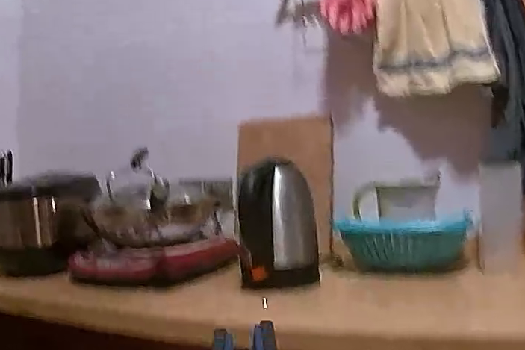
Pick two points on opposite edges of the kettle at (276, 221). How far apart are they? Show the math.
Actual span ≈ 14.0 cm
Edges: (237, 225), (314, 219)
Span in pixels = √((314 − 237)² + (225 − 219)²) = 77 px
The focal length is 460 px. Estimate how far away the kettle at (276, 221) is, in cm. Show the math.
Depth = focal length × actual span / span in pixels = 460 × 14.0 / 77 = 83.6 cm
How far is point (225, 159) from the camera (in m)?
1.271
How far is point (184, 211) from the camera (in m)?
0.962
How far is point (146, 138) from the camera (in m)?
1.375
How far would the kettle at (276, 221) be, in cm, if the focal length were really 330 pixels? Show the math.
Depth = focal length × actual span / span in pixels = 330 × 14.0 / 77 = 60.0 cm
